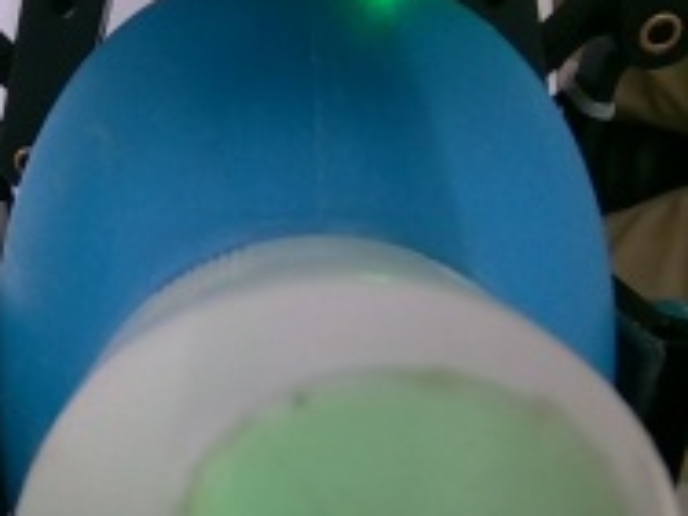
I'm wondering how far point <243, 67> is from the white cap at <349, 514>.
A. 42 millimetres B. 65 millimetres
A
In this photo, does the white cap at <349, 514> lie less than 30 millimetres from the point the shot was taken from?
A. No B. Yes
A
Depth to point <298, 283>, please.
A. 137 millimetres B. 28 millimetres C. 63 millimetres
C
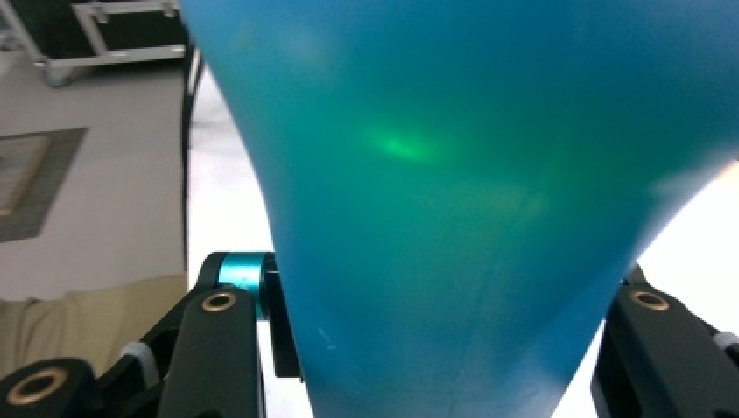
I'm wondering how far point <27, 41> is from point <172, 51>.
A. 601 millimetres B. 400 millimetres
A
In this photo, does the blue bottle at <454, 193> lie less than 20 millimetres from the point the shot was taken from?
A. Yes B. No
B
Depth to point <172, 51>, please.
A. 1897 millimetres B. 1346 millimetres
A
